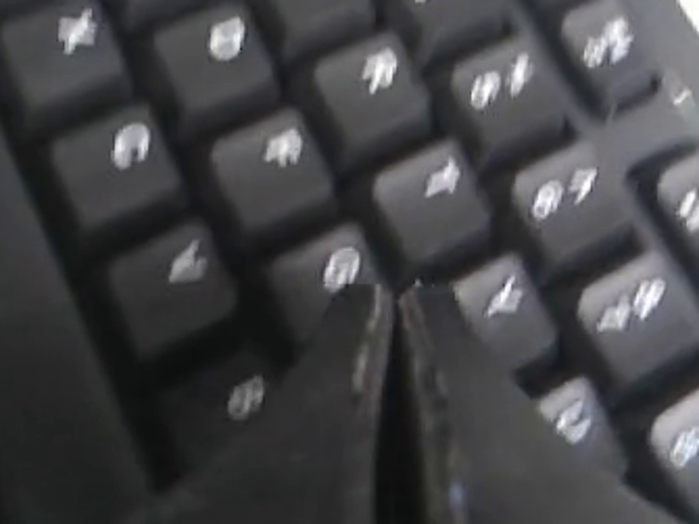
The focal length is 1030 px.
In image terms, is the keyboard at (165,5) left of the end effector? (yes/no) yes
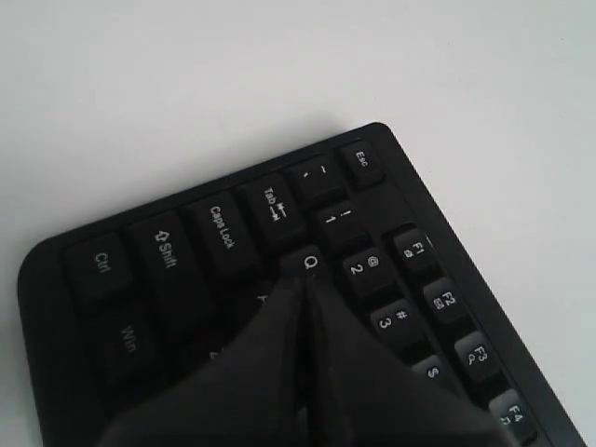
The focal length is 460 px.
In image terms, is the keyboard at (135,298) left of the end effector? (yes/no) yes
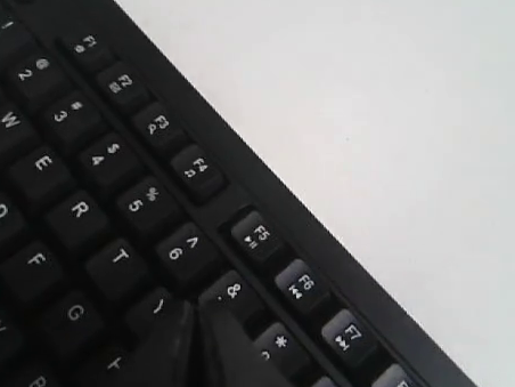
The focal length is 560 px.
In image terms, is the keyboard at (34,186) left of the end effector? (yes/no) yes
